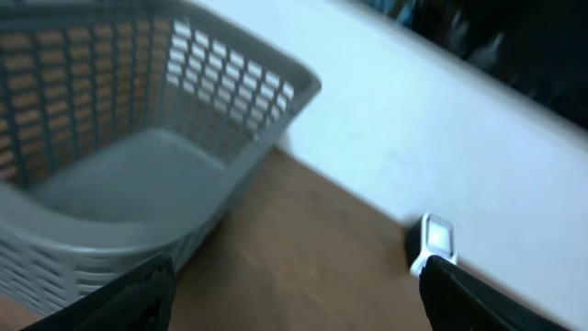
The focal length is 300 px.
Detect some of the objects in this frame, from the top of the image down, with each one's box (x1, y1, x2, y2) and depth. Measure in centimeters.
gray plastic basket: [0, 0, 320, 315]; 52.3 cm
small silver black object: [405, 213, 458, 277]; 64.0 cm

